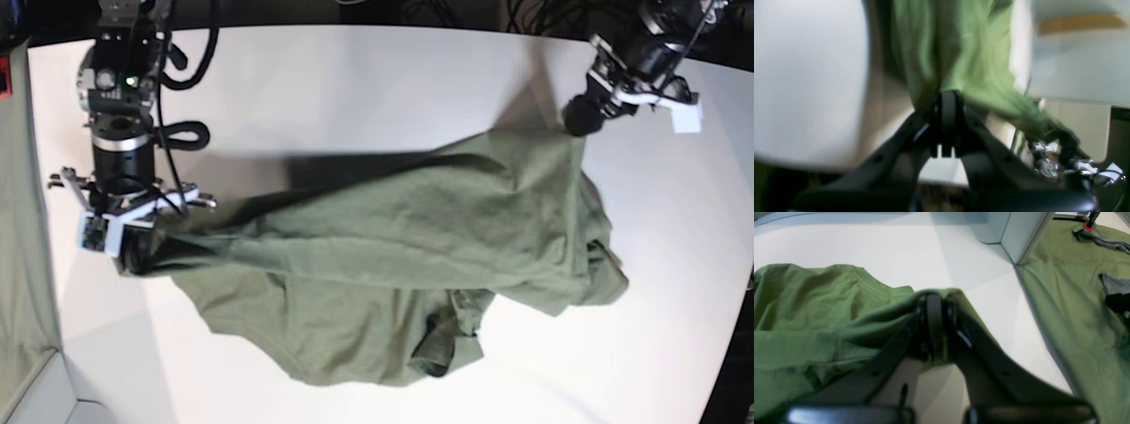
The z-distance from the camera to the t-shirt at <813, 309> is 26.2 cm.
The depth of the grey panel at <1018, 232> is 37.7 cm.
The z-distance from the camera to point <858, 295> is 28.0 cm.
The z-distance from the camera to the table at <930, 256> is 39.0 cm.
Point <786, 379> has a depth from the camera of 19.2 cm.
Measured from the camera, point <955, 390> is 23.6 cm away.
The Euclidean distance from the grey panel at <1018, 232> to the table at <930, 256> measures 21.5 cm.
